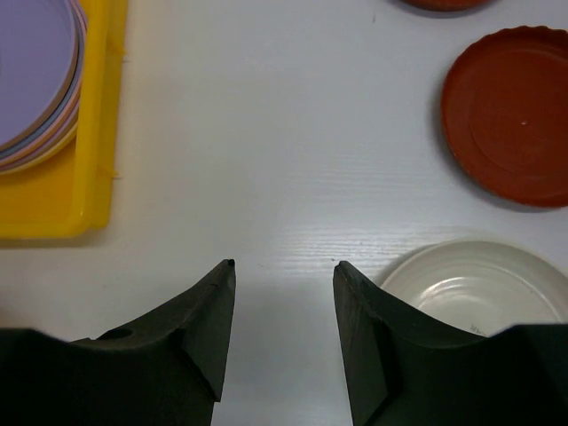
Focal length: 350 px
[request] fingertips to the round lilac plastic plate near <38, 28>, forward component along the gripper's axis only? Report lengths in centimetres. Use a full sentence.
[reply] Along the gripper's pointing direction, the round lilac plastic plate near <38, 28> lies ahead of the fingertips by 25.3 cm.
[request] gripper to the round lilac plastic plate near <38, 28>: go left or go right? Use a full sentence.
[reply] From the hand's current position, the round lilac plastic plate near <38, 28> is to the left.
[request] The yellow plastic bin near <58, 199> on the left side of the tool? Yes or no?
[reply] Yes.
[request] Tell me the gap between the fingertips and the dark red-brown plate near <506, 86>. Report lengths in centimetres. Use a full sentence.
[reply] Measured at the fingertips, my distance to the dark red-brown plate near <506, 86> is 31.1 cm.
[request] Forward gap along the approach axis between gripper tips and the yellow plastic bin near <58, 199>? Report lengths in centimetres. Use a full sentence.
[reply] The yellow plastic bin near <58, 199> lies ahead of the gripper tips, along the gripper axis, by 14.5 cm.
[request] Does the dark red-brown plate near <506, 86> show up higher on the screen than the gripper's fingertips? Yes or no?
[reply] Yes.
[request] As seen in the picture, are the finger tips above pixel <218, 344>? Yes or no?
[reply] Yes.
